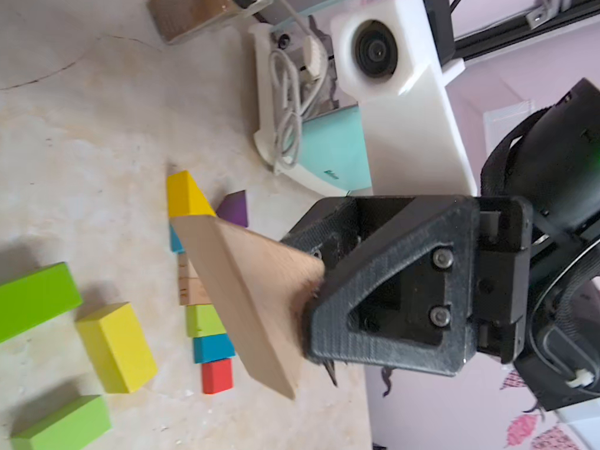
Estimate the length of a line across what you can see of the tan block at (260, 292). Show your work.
True size ≈ 3.4 cm
Edge pixels: (219, 314), (321, 261)
Size in the image = sqrt((321 - 219)^2 + (314 - 261)^2) = 115 px
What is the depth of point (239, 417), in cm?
45.1
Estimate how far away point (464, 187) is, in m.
0.178
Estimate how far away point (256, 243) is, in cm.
10.6
